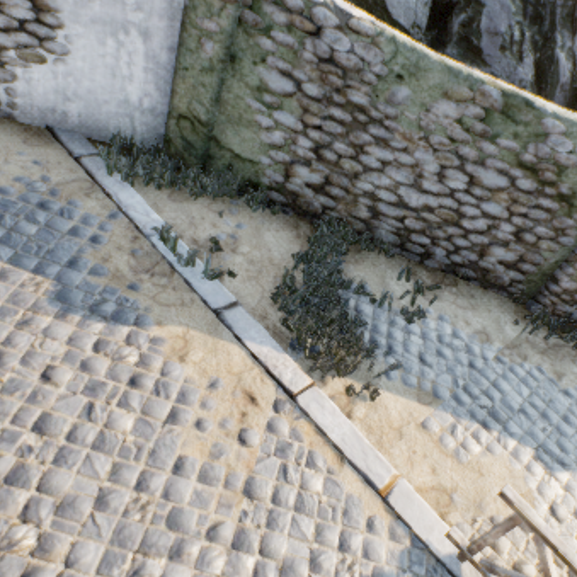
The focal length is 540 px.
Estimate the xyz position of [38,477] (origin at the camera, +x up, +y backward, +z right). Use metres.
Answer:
(-1.65, -4.96, -2.13)

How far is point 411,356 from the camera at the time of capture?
23.7 ft

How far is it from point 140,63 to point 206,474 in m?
5.43

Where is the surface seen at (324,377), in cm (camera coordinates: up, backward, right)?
(-108, -655, 46)

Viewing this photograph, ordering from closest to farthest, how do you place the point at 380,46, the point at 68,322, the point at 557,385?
the point at 68,322
the point at 380,46
the point at 557,385

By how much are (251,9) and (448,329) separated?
4970 millimetres

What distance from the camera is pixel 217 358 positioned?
6.34 metres

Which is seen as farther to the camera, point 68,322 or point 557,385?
point 557,385

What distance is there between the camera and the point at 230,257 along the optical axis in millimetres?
7560

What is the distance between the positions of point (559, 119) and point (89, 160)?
6357mm

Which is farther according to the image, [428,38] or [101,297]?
[428,38]

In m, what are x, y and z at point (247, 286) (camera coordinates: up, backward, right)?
(0.01, -7.27, -0.50)

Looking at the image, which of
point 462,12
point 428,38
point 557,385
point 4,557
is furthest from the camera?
point 428,38

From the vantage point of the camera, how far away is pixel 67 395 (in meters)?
5.56

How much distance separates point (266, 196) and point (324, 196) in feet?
2.98

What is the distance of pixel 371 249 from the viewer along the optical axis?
852cm

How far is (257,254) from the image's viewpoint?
776cm

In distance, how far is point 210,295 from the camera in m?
6.90

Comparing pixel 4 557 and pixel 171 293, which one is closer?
pixel 4 557

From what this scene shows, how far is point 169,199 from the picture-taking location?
8.02 m

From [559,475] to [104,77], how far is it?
7955 mm

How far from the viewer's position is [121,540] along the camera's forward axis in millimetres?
4763

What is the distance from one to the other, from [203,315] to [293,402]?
1.54 meters
